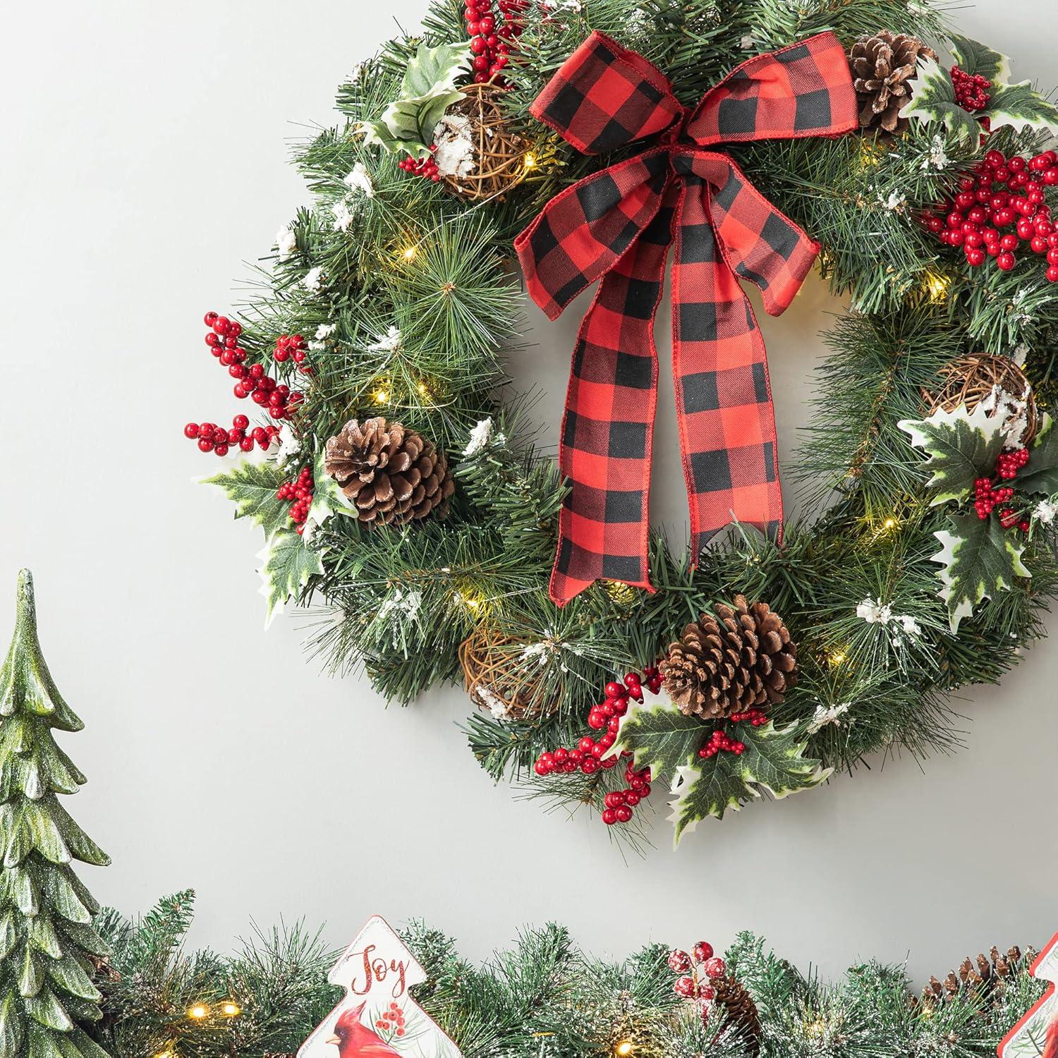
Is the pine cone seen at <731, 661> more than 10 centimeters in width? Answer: no
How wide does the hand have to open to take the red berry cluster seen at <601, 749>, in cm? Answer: 9.8
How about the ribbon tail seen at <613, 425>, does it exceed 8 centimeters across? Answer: no
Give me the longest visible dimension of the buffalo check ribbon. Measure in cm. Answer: 35.4
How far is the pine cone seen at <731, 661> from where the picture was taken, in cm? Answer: 96.8
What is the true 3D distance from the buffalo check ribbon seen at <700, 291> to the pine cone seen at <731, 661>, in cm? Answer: 24.9
